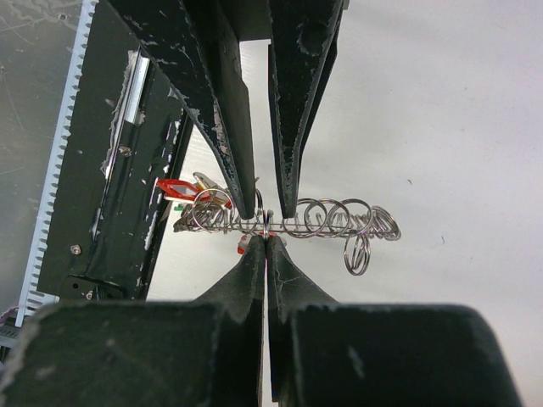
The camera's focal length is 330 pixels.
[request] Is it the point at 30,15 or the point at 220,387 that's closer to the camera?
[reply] The point at 220,387.
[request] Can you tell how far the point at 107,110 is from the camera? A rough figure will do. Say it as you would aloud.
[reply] Thirty-five centimetres.
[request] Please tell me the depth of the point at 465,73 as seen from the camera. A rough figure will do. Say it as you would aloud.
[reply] Thirty-five centimetres.
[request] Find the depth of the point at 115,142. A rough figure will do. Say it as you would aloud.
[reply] Thirty-six centimetres.
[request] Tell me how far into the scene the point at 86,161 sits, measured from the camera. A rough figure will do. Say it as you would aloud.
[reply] Thirty-six centimetres.
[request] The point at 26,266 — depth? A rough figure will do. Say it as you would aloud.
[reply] Thirty-eight centimetres.
